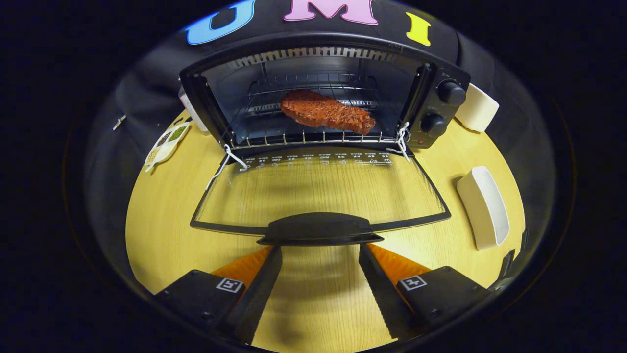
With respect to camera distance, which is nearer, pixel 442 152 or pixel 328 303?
pixel 328 303

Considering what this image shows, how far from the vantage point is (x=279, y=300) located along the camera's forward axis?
13.4 centimetres

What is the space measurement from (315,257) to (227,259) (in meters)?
0.12

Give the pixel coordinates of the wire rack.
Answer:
(308, 139)

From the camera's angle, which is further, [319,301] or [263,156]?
[263,156]

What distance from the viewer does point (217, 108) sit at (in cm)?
14.9

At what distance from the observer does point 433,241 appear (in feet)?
0.50

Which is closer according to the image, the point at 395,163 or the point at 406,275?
the point at 406,275

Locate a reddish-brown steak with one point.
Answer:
(326,112)

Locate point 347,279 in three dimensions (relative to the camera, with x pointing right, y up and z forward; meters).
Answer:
(0.032, -0.122, 0.145)

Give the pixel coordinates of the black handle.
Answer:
(320,230)

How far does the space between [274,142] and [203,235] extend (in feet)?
0.60

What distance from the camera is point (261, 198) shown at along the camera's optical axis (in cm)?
20.1

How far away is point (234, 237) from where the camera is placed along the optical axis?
6.88 inches

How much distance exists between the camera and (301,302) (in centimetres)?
13.2

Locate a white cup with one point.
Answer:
[478, 109]

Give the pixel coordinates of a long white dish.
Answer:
[484,205]

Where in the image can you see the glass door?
(318, 189)

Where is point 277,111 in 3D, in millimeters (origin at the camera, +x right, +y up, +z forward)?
(-68, 139, 241)

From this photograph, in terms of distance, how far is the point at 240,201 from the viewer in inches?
7.86

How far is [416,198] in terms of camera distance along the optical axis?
185mm

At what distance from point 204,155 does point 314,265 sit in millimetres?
289

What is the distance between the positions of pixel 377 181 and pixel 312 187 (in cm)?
8.6
